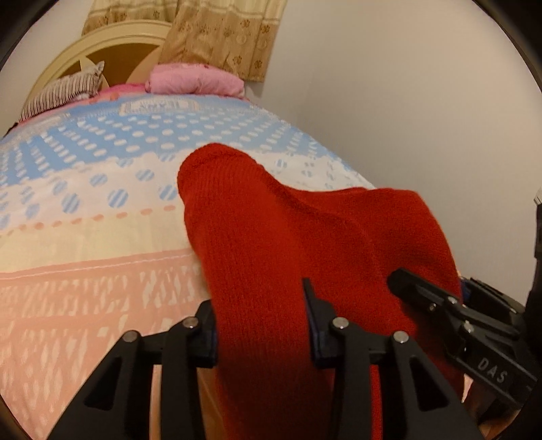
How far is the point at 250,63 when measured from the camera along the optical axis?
3.943ft

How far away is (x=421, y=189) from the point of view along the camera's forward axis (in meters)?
0.978

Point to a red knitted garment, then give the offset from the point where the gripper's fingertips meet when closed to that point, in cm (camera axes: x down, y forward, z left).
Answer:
(271,237), offset (-3.2, -2.7, -0.4)

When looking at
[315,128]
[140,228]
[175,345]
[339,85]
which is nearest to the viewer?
[175,345]

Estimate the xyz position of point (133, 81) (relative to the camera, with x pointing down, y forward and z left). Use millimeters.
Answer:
(-1016, 928, 892)

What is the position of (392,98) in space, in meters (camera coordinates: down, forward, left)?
(-0.862, 0.963, -0.827)

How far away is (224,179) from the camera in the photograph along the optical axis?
0.128m

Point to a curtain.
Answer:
[220,34]

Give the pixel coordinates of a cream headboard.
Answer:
(102, 47)

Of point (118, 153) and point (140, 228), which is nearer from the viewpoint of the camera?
point (140, 228)

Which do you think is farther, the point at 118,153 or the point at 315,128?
the point at 315,128

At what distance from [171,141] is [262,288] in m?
0.405

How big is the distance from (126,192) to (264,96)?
66.32 inches

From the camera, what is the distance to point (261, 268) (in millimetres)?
91

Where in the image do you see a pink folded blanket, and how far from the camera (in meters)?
(193,80), 0.809 meters

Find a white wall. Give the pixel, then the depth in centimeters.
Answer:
(407, 118), 92.9 centimeters

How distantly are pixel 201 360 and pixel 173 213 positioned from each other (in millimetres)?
196

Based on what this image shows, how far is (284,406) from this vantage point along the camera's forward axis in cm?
6.2

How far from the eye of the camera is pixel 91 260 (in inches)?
5.91

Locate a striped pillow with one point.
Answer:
(64, 91)

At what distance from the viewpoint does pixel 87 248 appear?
157 millimetres

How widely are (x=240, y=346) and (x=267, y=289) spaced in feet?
0.088

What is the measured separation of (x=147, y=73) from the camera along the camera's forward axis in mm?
930
